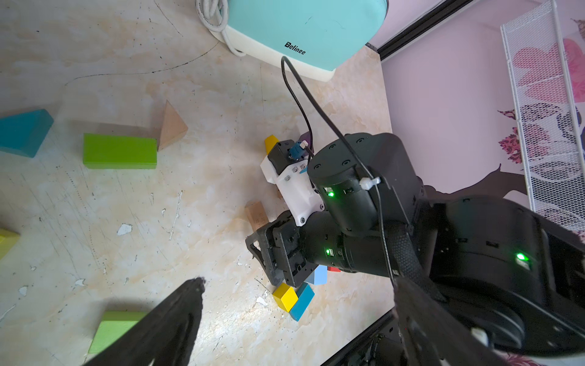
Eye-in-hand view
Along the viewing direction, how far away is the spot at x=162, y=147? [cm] Somewhere near 24.9 cm.
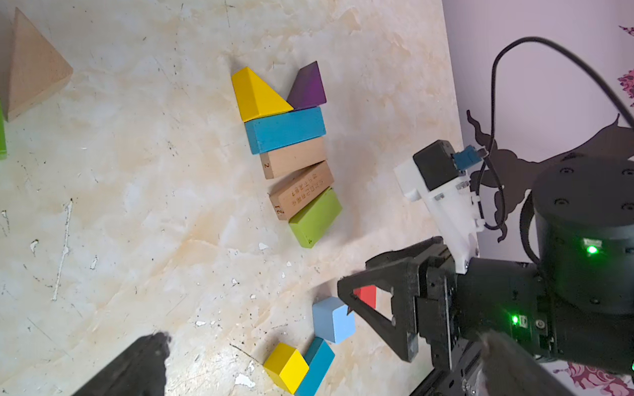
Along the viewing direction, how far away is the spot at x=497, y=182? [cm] Somewhere near 66.6 cm.
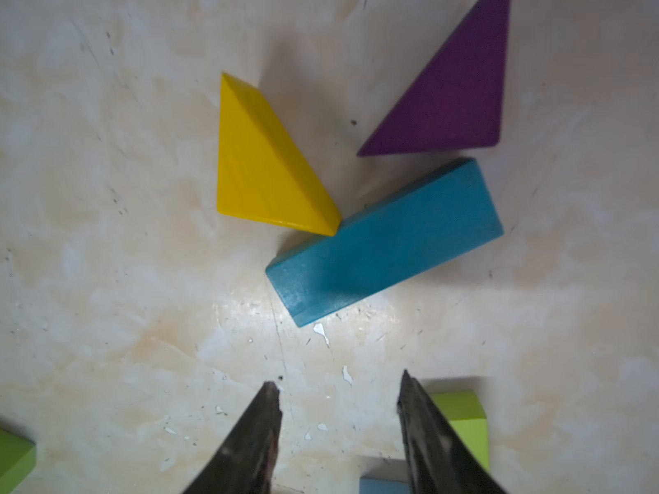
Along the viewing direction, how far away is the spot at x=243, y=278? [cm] Somewhere near 13.8 cm.
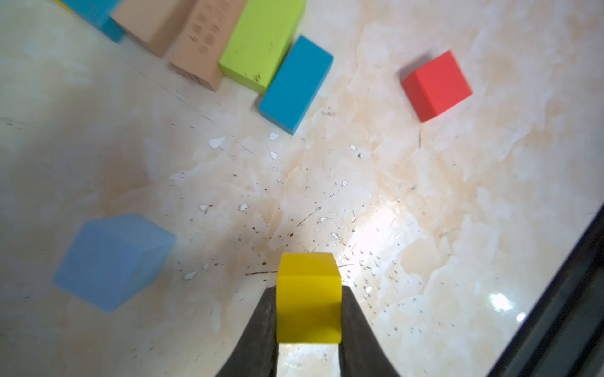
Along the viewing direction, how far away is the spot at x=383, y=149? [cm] Somewhere near 14.1 cm.
